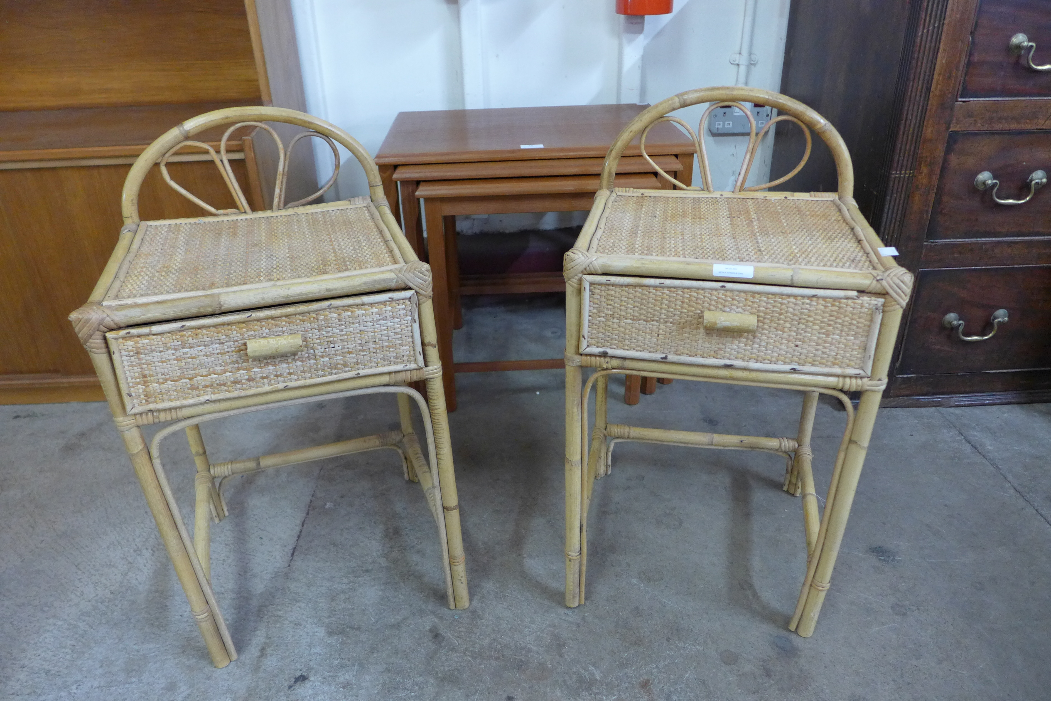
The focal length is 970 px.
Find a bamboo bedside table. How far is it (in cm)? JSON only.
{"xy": [264, 338], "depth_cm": 111.1}
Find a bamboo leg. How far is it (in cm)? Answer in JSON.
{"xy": [445, 456], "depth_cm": 129.3}
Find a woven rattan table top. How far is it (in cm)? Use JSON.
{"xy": [252, 248], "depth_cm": 122.5}
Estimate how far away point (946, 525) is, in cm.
154.0
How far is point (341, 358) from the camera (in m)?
1.152
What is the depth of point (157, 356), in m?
1.092
